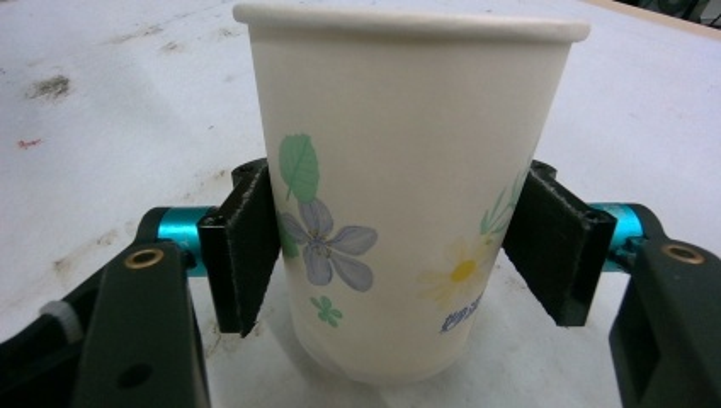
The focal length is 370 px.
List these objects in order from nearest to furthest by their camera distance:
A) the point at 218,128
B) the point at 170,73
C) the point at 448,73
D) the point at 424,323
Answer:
the point at 448,73 < the point at 424,323 < the point at 218,128 < the point at 170,73

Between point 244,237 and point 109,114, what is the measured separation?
7.23 inches

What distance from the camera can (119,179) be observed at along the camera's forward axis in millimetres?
170

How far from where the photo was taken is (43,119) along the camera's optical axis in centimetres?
20.3

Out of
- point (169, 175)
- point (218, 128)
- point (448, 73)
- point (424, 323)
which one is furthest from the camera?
point (218, 128)

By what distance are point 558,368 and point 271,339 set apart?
3.52 inches

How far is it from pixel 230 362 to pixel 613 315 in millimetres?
125

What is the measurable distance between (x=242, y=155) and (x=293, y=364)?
10.3 cm

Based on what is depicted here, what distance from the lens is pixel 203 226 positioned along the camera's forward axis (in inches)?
2.68

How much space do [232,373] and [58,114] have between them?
7.47 inches

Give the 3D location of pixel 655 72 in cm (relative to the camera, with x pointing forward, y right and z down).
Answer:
(21.4, 17.3, -7.7)

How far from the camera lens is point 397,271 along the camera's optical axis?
70 mm

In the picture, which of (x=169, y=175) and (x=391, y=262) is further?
(x=169, y=175)

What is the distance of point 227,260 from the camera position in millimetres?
70

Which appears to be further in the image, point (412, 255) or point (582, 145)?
point (582, 145)

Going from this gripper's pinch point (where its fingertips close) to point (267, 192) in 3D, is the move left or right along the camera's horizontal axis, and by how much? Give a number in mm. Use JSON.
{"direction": "left", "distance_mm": 30}

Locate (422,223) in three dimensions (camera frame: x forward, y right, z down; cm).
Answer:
(6.4, 1.1, 0.3)

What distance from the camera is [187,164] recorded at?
17.6 cm

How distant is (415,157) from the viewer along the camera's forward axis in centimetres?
5.8

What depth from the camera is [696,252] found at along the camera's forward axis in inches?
2.55

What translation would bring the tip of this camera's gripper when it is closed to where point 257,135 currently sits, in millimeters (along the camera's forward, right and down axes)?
(75, -61, -41)

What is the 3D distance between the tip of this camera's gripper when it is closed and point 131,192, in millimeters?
123

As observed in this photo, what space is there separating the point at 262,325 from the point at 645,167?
17.5cm

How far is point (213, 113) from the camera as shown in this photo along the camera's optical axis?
0.663 feet

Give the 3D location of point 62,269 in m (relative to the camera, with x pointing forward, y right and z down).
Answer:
(0.139, -0.113, 0.025)

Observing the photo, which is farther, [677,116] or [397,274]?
[677,116]

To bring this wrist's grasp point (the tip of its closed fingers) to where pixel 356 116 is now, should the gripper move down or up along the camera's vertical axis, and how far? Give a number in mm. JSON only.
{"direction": "up", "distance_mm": 20}
